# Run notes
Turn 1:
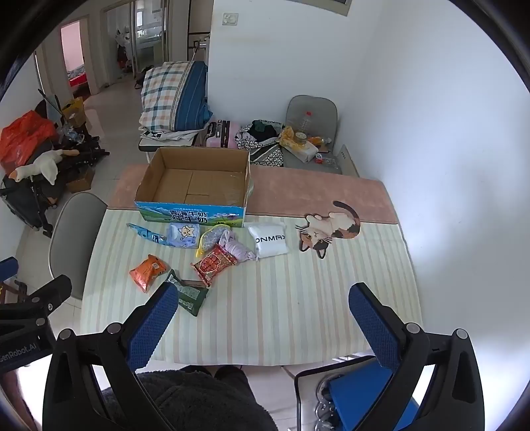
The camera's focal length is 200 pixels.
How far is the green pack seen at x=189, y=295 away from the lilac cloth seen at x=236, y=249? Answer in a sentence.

The estimated distance from the lilac cloth seen at x=236, y=249 to the green pack seen at x=189, y=295 is 19.5 centimetres.

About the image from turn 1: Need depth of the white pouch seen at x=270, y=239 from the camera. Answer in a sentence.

Seen from the camera, the white pouch seen at x=270, y=239 lies at a depth of 62.6 centimetres.

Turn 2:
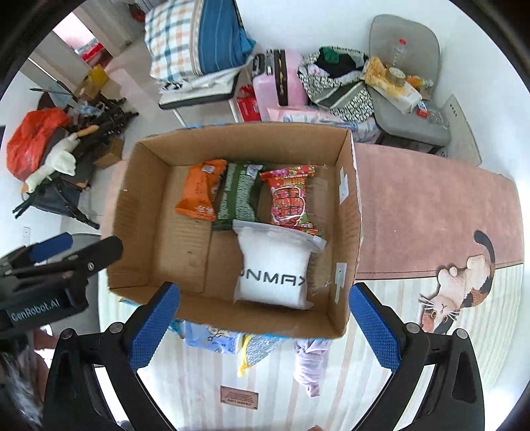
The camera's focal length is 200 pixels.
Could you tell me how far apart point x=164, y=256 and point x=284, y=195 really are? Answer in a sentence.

From point x=164, y=256 to point x=284, y=195 it is 24.5 centimetres.

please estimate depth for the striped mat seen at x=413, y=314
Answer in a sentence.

Along the camera's viewing axis, the striped mat seen at x=413, y=314 is 27.0 centimetres out.

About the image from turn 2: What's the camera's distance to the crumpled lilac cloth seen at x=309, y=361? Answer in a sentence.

The crumpled lilac cloth seen at x=309, y=361 lies at roughly 27.5 centimetres from the camera.

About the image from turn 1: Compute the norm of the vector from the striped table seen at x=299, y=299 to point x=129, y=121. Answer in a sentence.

The striped table seen at x=299, y=299 and point x=129, y=121 sit about 290.9 centimetres from each other.

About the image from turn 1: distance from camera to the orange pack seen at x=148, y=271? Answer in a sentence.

The estimated depth of the orange pack seen at x=148, y=271 from the camera is 51.1 centimetres.

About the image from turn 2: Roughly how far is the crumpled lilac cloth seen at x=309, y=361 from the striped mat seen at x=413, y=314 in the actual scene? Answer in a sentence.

The straight-line distance between the crumpled lilac cloth seen at x=309, y=361 and the striped mat seen at x=413, y=314 is 20.7 centimetres.

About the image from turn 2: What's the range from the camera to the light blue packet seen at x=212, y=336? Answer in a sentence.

From where the picture was taken, the light blue packet seen at x=212, y=336 is about 29.1 centimetres away.

